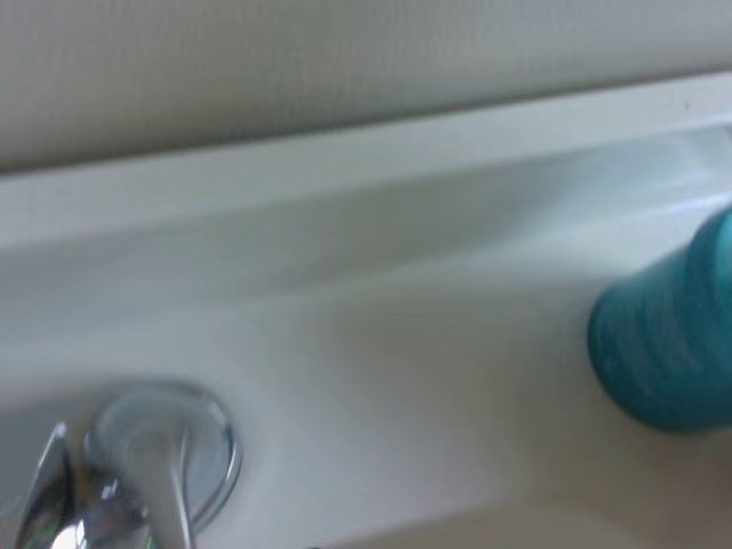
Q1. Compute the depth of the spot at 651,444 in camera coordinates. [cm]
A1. 30 centimeters

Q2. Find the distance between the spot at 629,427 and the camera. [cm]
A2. 30 centimeters

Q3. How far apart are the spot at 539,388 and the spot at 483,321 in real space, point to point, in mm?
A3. 37 millimeters

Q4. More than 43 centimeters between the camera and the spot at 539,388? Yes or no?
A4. no

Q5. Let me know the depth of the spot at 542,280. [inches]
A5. 12 inches

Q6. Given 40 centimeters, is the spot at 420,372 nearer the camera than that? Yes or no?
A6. yes

